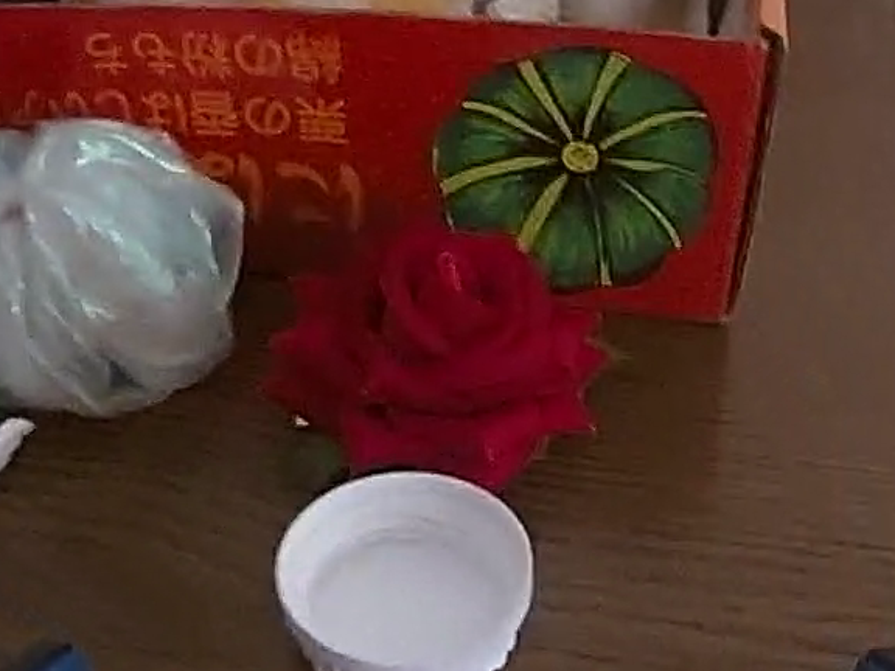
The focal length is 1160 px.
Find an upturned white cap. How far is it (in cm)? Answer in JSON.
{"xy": [406, 606], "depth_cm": 18.5}
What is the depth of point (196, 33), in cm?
23.1
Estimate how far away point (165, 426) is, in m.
0.235
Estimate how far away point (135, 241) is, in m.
0.211
